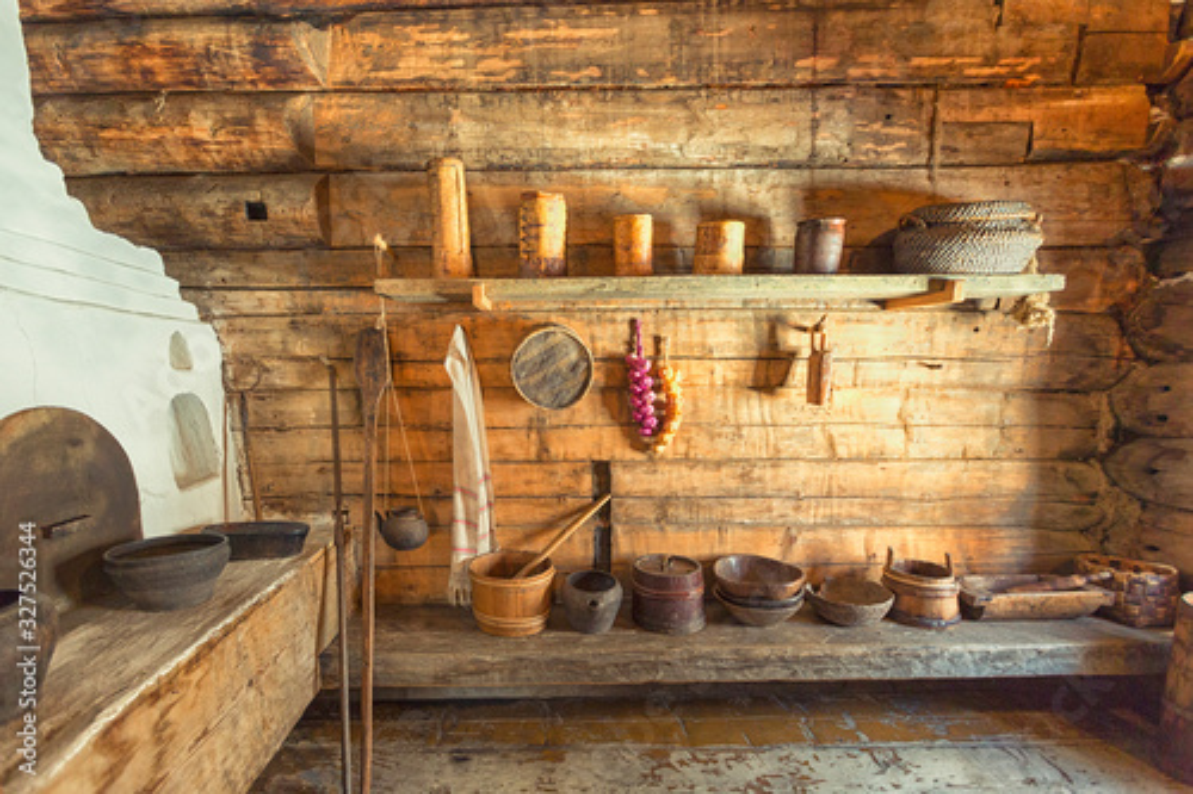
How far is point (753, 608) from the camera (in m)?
2.201
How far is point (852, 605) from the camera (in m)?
2.324
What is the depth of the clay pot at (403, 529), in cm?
227.3
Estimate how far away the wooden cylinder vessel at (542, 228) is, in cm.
205.9
